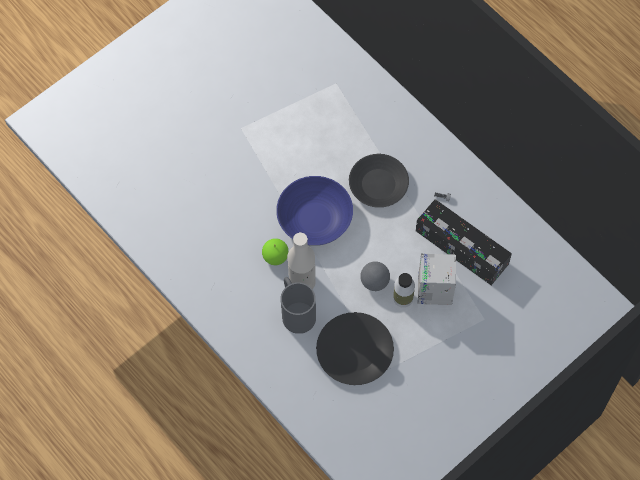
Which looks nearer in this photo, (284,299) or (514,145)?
(284,299)

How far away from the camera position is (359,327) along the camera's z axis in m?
3.311

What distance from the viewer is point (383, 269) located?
330.9cm

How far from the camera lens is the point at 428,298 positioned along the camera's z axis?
3.307 metres

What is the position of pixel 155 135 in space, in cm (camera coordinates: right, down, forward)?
(-39.0, -24.8, 352.5)

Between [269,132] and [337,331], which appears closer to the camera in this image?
[337,331]

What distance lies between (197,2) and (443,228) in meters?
0.873

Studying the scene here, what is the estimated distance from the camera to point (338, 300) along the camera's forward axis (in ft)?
10.977

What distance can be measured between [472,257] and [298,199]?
430 millimetres

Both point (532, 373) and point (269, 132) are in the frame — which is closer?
point (532, 373)

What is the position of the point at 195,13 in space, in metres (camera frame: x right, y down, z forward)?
(-0.307, -0.558, 3.666)

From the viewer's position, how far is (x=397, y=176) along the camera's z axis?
3.464 metres

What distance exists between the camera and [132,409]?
3994 mm

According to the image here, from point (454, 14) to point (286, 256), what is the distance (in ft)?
2.232

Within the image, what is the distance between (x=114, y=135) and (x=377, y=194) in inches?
25.25

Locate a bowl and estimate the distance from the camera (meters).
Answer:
(315, 209), 3.436 meters

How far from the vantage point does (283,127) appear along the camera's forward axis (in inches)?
138.99

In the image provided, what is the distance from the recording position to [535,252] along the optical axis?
3.390 m
